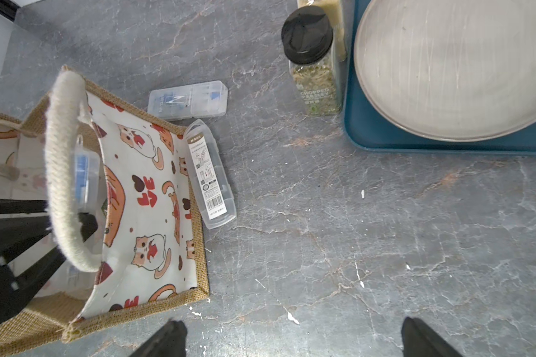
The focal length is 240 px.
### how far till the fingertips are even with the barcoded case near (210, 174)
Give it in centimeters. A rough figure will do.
About 23 cm, forward only.

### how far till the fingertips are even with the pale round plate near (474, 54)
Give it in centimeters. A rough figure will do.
About 22 cm, forward only.

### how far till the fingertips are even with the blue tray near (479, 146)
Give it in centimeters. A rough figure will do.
About 17 cm, forward only.

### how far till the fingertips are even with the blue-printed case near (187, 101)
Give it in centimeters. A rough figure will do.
About 29 cm, forward only.

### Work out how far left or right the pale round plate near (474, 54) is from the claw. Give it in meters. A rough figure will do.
It's 0.18 m to the right.

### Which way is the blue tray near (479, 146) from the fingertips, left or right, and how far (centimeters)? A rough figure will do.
Maybe 18 cm to the right.

